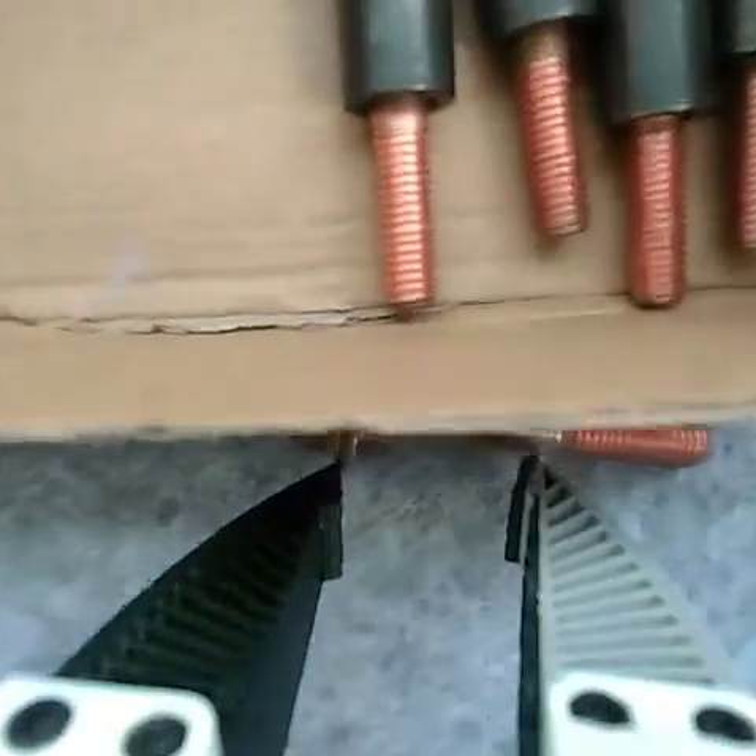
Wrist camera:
I need the length of the copper bolt at (657, 206). Around 3.0cm.
How much distance separates the camera from the copper bolt at (657, 206)? Around 11.4cm.
